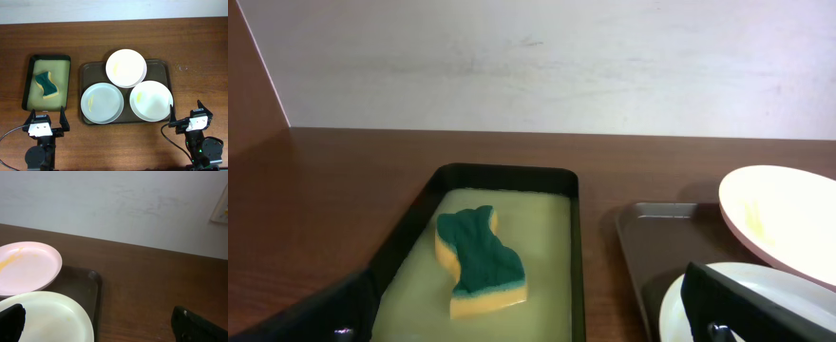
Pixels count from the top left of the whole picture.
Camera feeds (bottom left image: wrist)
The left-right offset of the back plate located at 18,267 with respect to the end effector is 20 cm left.
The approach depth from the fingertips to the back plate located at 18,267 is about 26 cm.
